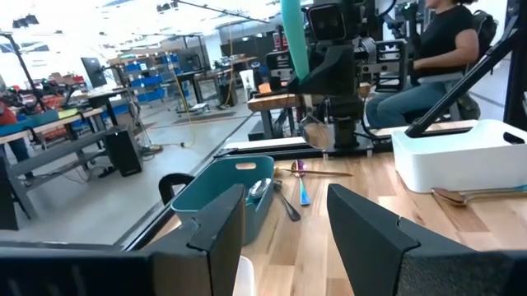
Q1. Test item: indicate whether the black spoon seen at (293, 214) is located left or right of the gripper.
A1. right

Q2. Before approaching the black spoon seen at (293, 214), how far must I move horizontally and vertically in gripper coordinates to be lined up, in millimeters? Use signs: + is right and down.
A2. 41, 223

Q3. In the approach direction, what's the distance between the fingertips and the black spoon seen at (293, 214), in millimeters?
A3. 326

